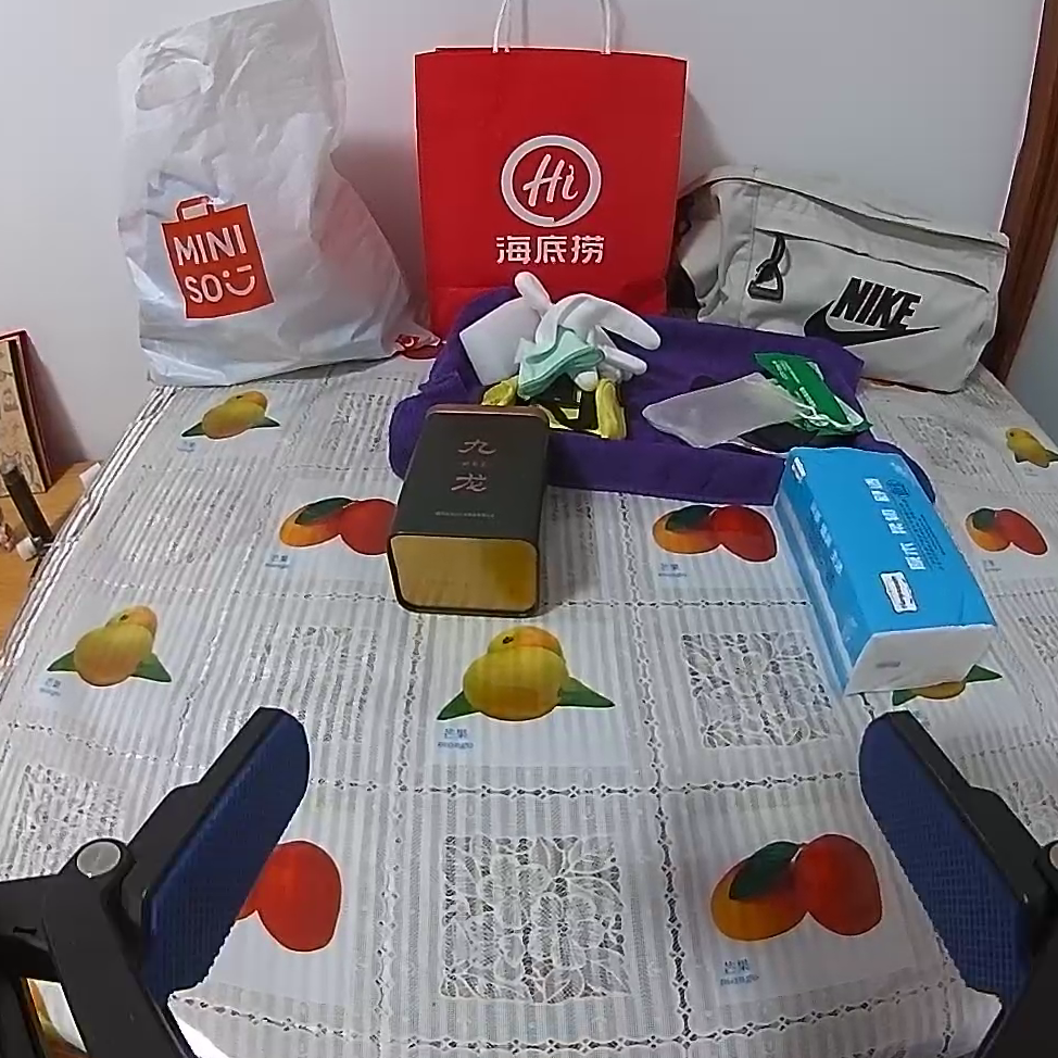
Input: Tell me how wide the dark tin is. Answer in a sentence.
Output: The dark tin is roughly 7.7 cm across.
Input: Say the depth of the purple cloth. Answer in a sentence.
Output: The camera is separated from the purple cloth by 44.4 cm.
Input: Depth reading at the dark tin? Answer in a sentence.
Output: From the viewpoint of this photo, the dark tin is 34.0 cm away.
Input: How far back from the lens is the table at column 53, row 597? Answer in a sentence.
Output: Relative to the camera, the table sits at a depth of 34.4 cm.
